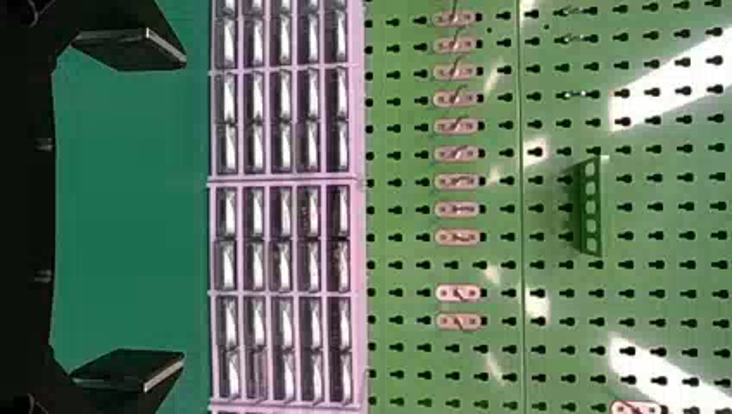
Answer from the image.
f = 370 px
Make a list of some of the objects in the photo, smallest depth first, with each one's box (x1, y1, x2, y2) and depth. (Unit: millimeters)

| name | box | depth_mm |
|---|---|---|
| pink storage rack | [209, 0, 368, 414] | 544 |
| green pegboard | [366, 0, 732, 412] | 644 |

